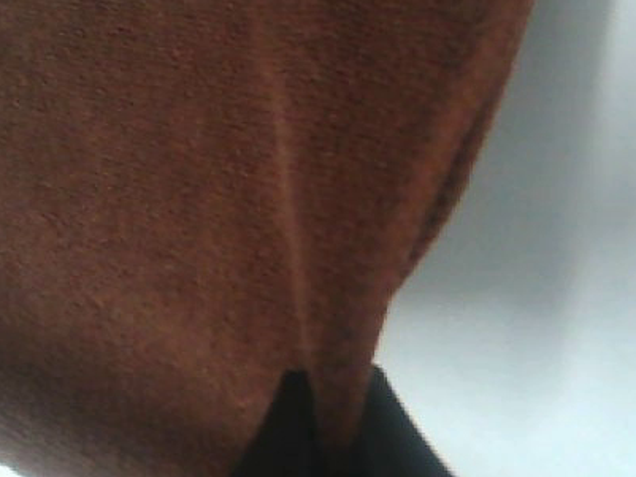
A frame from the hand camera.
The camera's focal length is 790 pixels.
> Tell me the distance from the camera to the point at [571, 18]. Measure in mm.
126 millimeters
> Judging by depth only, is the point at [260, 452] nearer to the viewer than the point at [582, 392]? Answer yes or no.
yes
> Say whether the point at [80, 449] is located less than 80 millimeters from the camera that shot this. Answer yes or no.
no
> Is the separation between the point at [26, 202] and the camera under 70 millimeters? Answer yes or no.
no
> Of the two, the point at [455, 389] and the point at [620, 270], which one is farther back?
the point at [455, 389]
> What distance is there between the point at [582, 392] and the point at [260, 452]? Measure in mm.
82 millimeters
